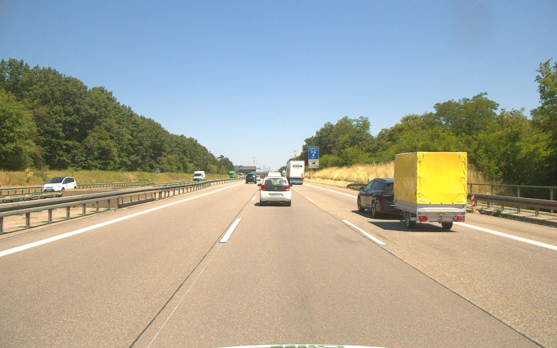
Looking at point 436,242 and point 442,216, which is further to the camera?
point 442,216

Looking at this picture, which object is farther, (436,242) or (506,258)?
(436,242)

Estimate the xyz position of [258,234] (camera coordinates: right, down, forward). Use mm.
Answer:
(-643, 1589, 12274)

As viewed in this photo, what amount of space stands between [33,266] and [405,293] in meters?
5.95

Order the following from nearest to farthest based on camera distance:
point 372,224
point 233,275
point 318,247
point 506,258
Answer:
point 233,275, point 506,258, point 318,247, point 372,224

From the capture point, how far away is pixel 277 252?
31.1 feet

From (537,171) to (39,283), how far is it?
120ft

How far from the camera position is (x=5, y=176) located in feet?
177

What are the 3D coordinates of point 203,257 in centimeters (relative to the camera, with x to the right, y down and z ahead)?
(-149, 154, 875)

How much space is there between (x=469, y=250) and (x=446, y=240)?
5.32 feet

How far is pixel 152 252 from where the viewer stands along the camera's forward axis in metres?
9.26

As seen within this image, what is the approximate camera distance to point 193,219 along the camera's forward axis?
53.2 ft

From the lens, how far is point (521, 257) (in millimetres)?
9338

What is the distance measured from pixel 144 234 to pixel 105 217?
516 centimetres

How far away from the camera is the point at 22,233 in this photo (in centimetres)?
1217

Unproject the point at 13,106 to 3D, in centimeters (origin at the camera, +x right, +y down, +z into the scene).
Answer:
(-3951, -908, 6868)

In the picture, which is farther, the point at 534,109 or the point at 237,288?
the point at 534,109

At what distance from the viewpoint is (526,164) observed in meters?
35.2

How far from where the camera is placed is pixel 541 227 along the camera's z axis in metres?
15.0

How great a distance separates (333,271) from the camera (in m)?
7.65

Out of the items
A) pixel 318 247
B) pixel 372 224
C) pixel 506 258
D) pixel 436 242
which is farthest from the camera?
pixel 372 224

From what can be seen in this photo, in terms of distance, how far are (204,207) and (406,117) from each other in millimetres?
62393

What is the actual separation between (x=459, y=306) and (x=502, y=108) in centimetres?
5947
